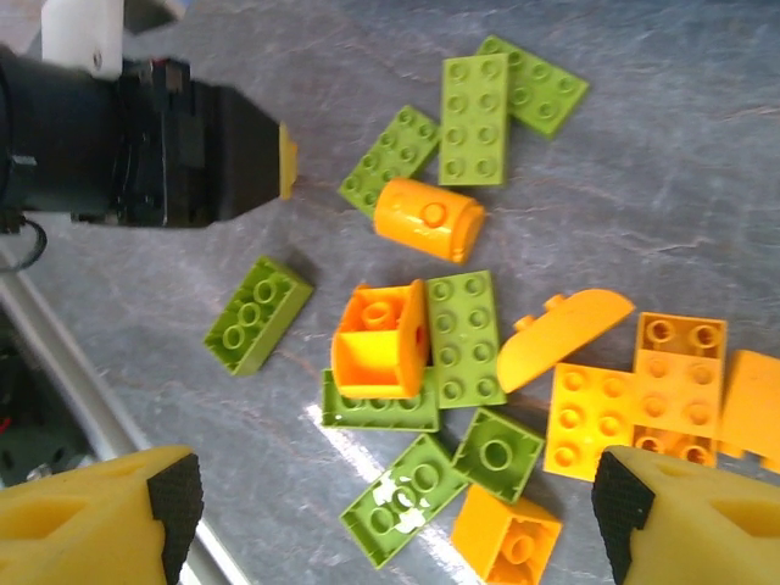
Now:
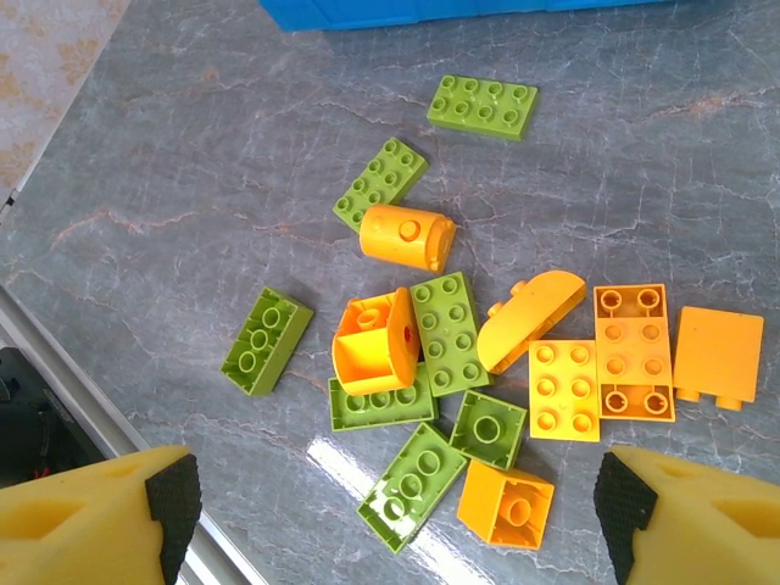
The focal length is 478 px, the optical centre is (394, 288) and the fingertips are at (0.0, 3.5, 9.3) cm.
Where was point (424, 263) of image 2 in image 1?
[446, 253]
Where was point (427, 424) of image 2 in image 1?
[428, 436]
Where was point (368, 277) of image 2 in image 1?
[378, 258]
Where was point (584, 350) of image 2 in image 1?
[619, 383]
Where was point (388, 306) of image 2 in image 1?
[400, 302]
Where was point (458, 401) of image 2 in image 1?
[467, 418]
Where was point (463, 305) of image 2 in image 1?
[487, 310]
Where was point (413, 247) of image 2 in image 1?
[436, 234]
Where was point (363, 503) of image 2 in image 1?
[348, 510]
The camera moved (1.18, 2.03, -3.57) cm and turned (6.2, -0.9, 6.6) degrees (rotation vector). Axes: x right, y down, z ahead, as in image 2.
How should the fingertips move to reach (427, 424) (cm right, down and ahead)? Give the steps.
In image 1: (428, 436)
Lens distortion: small
Without the rotation = (428, 436) rotated by (-6.2, 0.9, -6.6) degrees = (458, 489)
Shift in y = 489 - 424 = 65 px
Pixels from centre = 489 - 288 = 201 px
Depth = (focal length · move down - pixels from centre · move ahead) / shift = (478 · 2.03 - 201 · (-3.57)) / 65 = (970.34 - (-717.57)) / 65 = 1687.91 / 65 = 26.0 cm
Right of the camera = (x - centre x) · depth / focal length = (427 - 394) · 26.0 / 478 = 1.8 cm
Down from the camera = (y - centre y) · depth / focal length = (424 - 288) · 26.0 / 478 = 7.4 cm
From the fingertips = (right, down, depth) - fingertips = (1.8, 7.4, 26.0) - (0.0, 3.5, 9.3) = (1.8, 3.9, 16.7) cm
Would the fingertips close on that exact spot? no
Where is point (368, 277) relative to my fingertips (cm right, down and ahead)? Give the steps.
In image 1: (378, 258)
Lens distortion: small
Without the rotation = (378, 258) rotated by (-6.2, 0.9, -6.6) degrees = (385, 311)
Shift in y = 311 - 277 = 34 px
Pixels from centre = 311 - 288 = 23 px
Depth = (focal length · move down - pixels from centre · move ahead) / shift = (478 · 2.03 - 23 · (-3.57)) / 34 = (970.34 - (-82.11)) / 34 = 1052.45 / 34 = 31.0 cm
Right of the camera = (x - centre x) · depth / focal length = (368 - 394) · 31.0 / 478 = -1.7 cm
Down from the camera = (y - centre y) · depth / focal length = (277 - 288) · 31.0 / 478 = -0.7 cm
From the fingertips = (right, down, depth) - fingertips = (-1.7, -0.7, 31.0) - (0.0, 3.5, 9.3) = (-1.7, -4.2, 21.7) cm
Would the fingertips close on that exact spot? no
